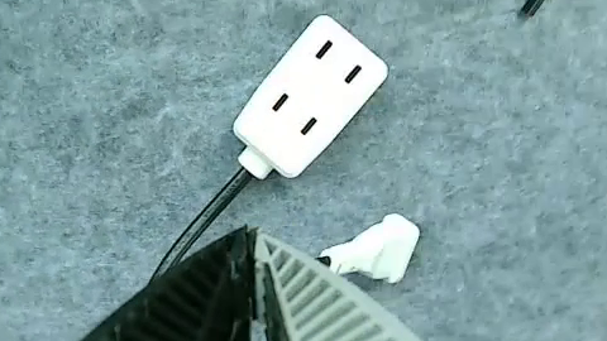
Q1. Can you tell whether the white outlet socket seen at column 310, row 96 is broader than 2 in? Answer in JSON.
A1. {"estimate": false}

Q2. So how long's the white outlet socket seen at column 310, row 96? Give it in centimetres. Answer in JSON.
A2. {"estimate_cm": 5.8}

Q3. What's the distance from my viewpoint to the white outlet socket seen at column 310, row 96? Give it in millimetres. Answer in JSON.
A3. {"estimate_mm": 186}

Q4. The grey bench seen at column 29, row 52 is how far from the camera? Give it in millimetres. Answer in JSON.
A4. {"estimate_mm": 198}

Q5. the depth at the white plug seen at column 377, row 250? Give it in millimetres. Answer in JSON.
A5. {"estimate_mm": 212}

